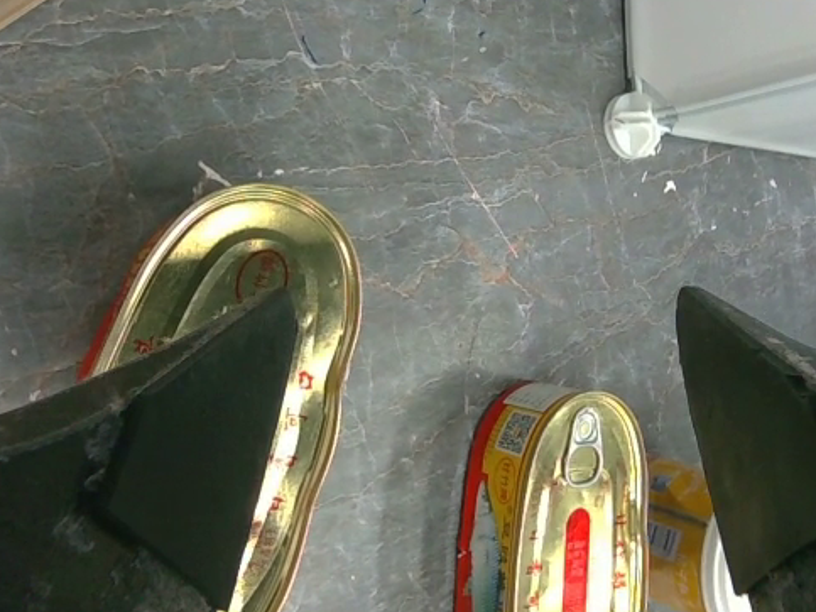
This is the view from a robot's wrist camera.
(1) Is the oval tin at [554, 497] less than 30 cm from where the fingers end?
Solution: yes
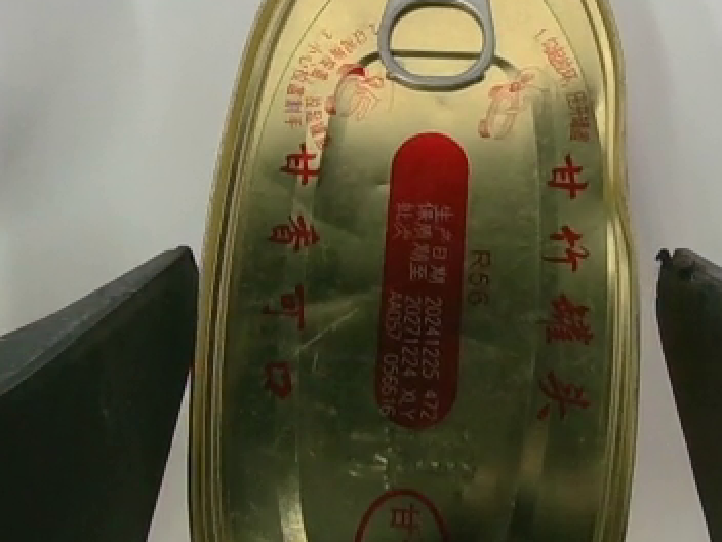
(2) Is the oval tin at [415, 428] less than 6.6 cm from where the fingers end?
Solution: yes
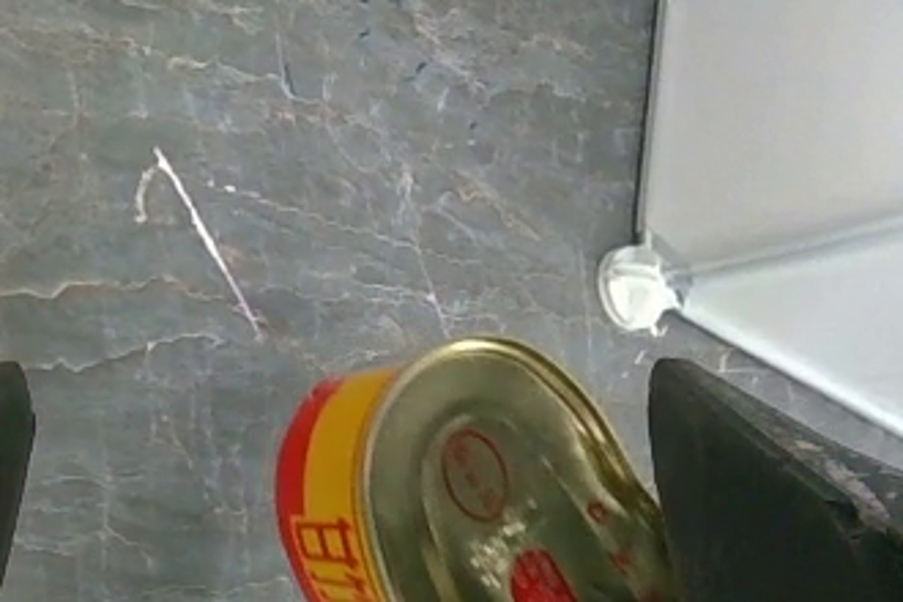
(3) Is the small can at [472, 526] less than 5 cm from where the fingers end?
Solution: no
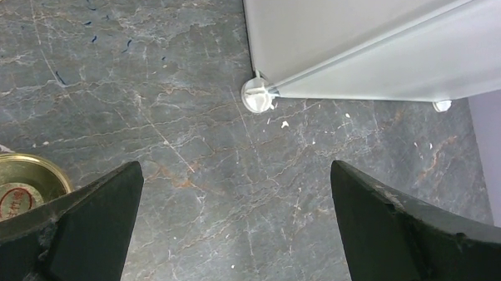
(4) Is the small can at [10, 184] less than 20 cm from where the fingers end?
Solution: yes
